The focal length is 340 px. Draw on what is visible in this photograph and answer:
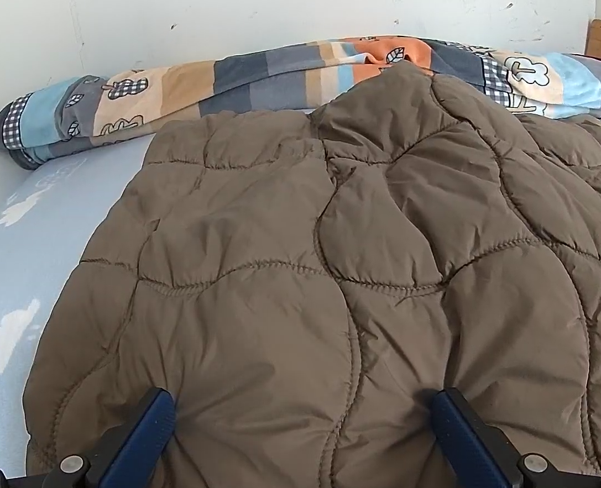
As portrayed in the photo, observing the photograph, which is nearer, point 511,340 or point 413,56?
point 511,340

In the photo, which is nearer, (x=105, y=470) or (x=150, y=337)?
(x=105, y=470)

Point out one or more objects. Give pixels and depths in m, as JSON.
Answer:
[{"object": "rolled patchwork duvet", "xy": [251, 78], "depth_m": 0.636}, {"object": "brown quilted puffer jacket", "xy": [362, 260], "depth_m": 0.127}]

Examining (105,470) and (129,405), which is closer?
(105,470)

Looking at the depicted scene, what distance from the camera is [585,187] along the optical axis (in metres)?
0.14

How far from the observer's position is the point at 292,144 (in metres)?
0.22

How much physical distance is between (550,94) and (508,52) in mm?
158

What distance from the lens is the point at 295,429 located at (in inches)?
3.23

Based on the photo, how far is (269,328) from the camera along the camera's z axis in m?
0.11

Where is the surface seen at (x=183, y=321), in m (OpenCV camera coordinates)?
(-0.042, 0.027, 0.115)

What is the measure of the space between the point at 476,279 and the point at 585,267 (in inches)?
1.88

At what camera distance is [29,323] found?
9.69 inches

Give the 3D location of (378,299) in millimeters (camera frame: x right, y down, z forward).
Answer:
(26, 18, 112)

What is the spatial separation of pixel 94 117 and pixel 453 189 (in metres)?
0.74

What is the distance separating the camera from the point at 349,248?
0.438 feet

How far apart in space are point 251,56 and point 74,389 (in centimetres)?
73.1

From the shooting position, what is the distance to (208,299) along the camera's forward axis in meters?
0.12

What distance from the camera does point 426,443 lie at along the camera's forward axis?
79 millimetres
